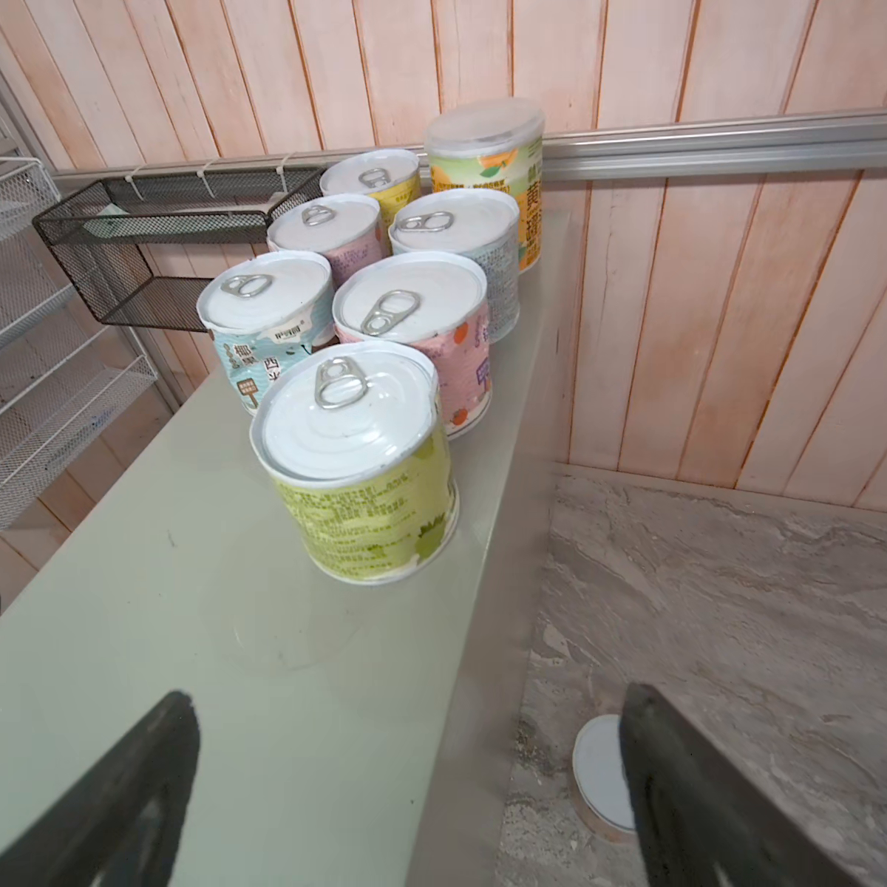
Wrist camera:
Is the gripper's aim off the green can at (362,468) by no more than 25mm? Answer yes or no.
Yes.

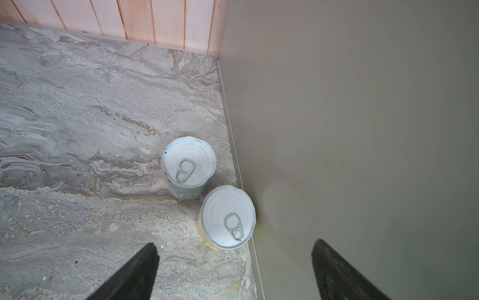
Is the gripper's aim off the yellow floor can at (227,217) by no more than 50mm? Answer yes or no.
No.

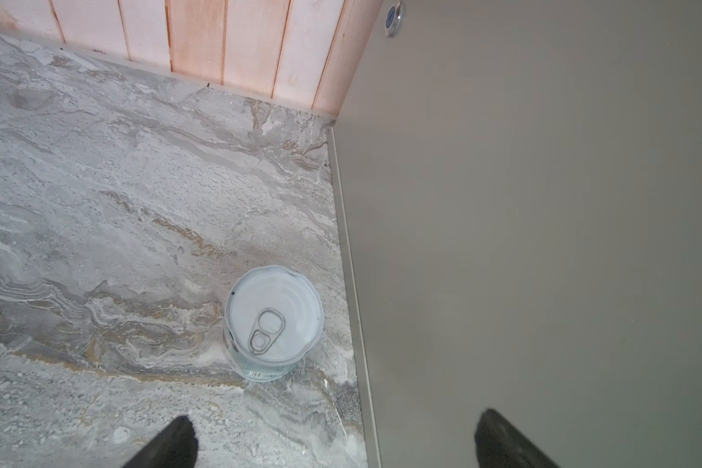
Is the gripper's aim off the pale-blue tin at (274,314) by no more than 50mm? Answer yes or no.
No.

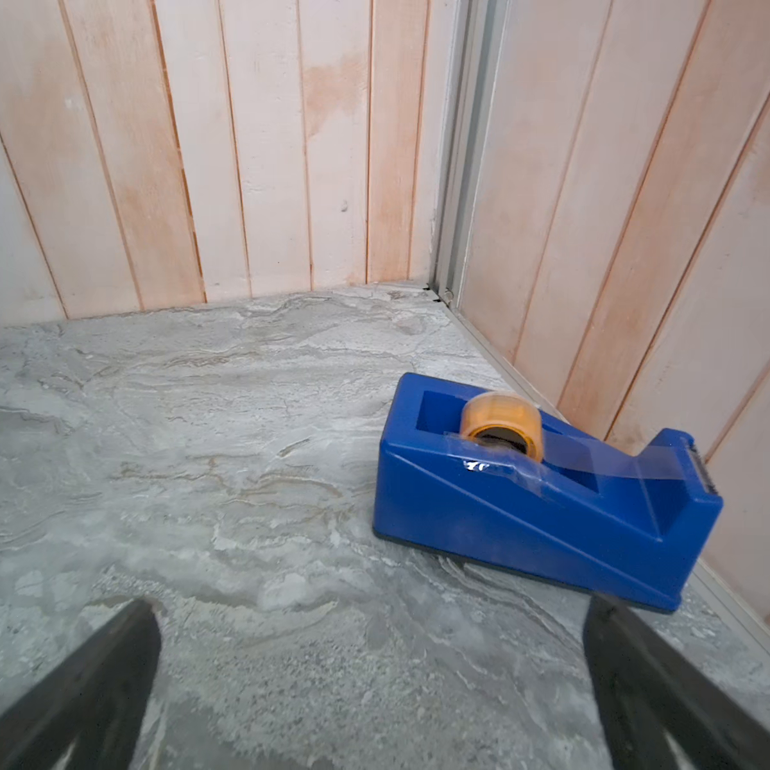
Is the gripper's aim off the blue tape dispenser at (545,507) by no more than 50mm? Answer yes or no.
No.

